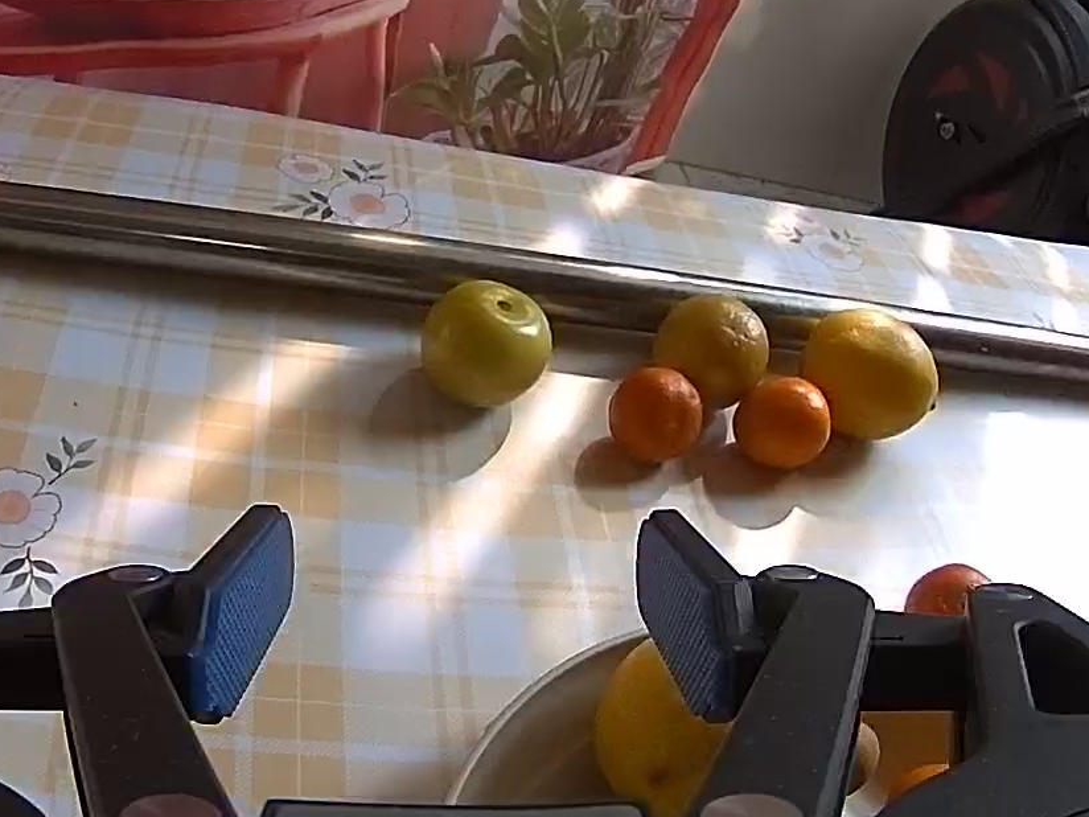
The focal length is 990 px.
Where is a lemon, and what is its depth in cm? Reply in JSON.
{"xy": [863, 357], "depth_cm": 37.9}
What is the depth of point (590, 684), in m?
0.252
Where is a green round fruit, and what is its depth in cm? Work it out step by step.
Pixel: (481, 339)
Edges: (426, 321), (545, 368)
Size in pixels = √((545 - 426)² + (368 - 321)²) = 128 px
Real size ≈ 4.5 cm
Depth = focal length · real size / size in pixels = 990 · 4.5 / 128 = 34.8 cm
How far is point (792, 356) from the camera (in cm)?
43.6
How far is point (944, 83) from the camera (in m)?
1.374
